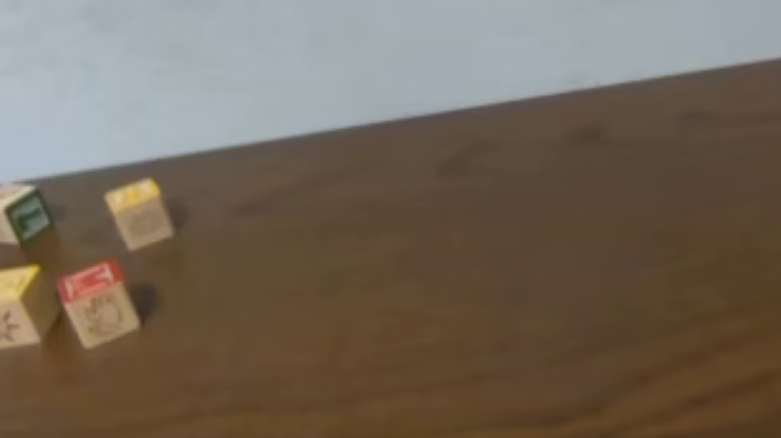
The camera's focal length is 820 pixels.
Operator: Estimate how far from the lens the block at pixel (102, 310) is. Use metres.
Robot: approx. 0.415 m
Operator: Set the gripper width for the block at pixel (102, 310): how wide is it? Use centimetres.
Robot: approx. 3.1 cm
